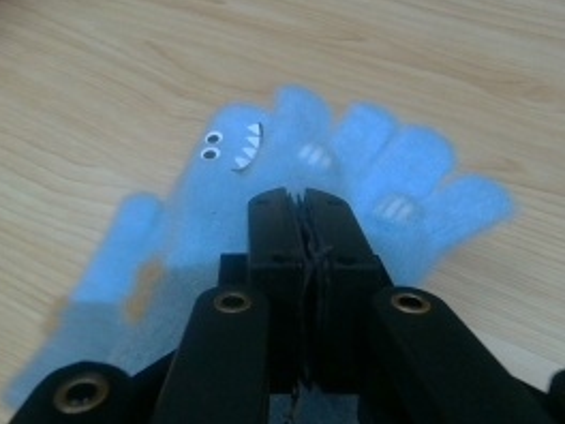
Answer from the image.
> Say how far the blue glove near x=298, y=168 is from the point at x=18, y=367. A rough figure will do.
Roughly 15 centimeters.
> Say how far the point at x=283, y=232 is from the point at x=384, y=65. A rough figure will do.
Roughly 22 centimeters.
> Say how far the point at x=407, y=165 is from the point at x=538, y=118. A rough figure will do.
Roughly 9 centimeters.
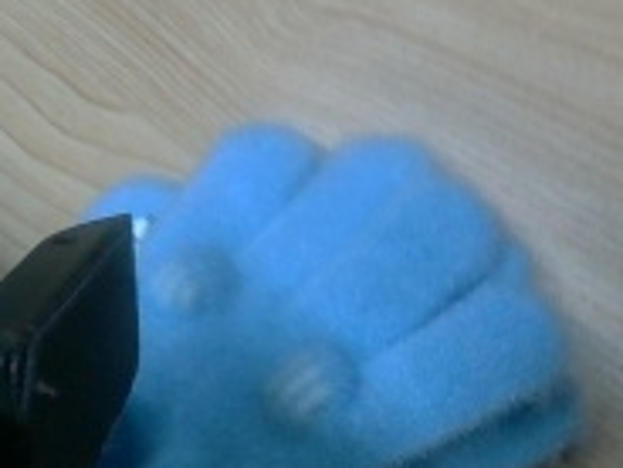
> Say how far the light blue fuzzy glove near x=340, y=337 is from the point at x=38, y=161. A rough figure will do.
Roughly 10 centimeters.
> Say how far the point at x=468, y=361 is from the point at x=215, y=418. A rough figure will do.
Roughly 4 centimeters.
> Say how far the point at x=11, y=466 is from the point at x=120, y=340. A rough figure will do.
Roughly 3 centimeters.
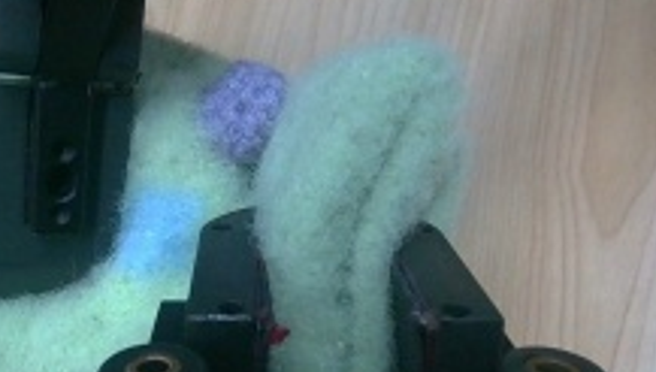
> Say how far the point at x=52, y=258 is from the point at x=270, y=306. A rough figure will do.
Roughly 5 centimeters.
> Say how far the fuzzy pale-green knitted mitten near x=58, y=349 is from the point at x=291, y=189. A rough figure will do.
Roughly 6 centimeters.
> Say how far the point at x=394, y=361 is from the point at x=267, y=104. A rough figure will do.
Roughly 4 centimeters.
